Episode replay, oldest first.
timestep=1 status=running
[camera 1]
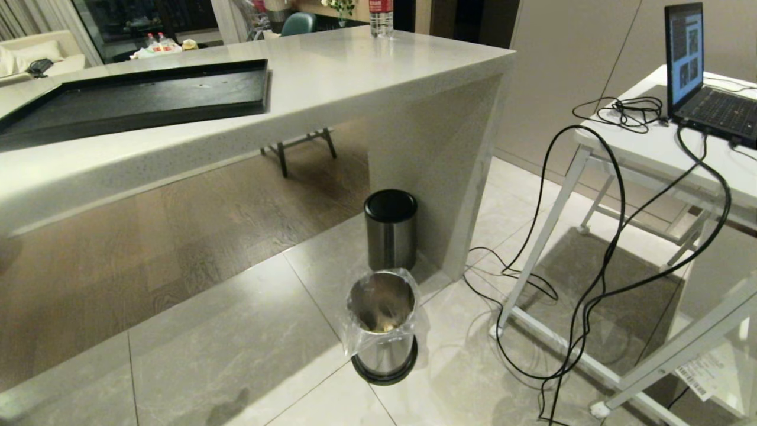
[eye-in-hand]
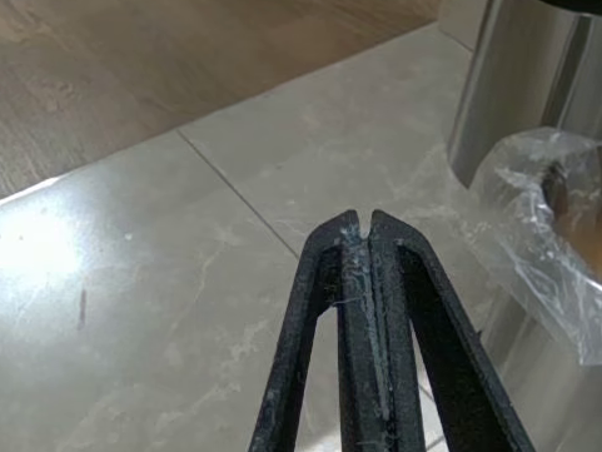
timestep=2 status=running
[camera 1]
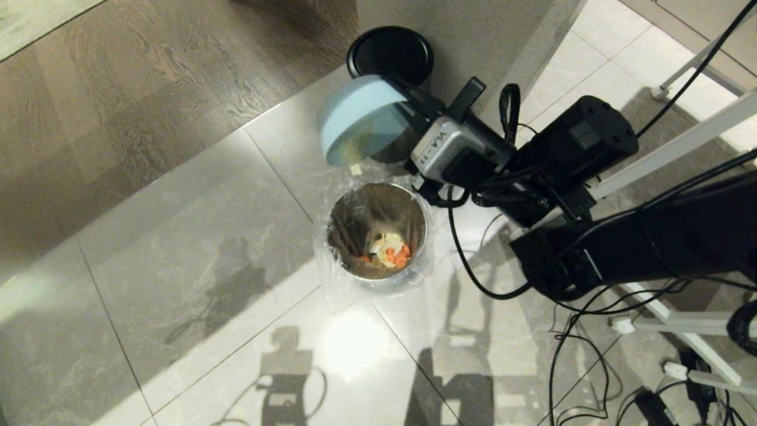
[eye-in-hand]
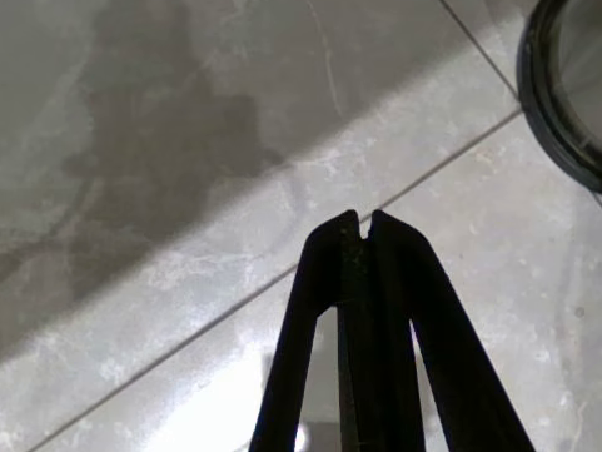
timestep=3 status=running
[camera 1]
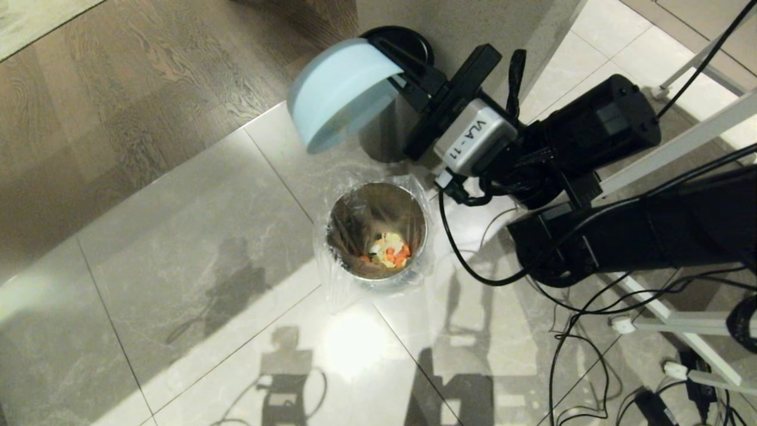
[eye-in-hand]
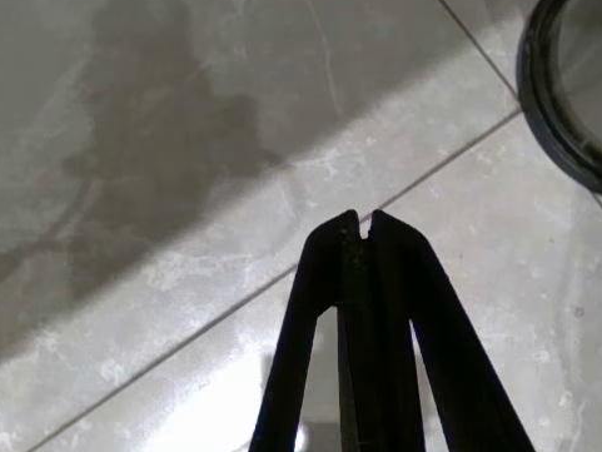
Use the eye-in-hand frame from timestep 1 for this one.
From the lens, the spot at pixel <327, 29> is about 4.7 feet away.
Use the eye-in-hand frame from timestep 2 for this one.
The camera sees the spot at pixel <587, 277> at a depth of 2.2 feet.
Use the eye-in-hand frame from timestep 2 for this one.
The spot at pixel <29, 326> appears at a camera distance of 2.2 feet.
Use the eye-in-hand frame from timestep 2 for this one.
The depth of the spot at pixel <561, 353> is 2.2 feet.
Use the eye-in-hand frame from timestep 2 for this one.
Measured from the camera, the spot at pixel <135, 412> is 2.1 feet away.
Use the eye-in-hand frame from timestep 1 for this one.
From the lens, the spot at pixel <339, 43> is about 4.6 feet away.
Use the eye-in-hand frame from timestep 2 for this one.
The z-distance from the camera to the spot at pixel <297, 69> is 2.4 feet.
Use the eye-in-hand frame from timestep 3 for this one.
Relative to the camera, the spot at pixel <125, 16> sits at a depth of 2.4 feet.
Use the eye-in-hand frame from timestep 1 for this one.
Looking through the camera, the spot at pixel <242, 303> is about 3.3 feet away.
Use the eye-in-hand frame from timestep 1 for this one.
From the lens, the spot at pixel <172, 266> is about 3.4 feet away.
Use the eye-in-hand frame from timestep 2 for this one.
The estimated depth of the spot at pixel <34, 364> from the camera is 2.1 feet.
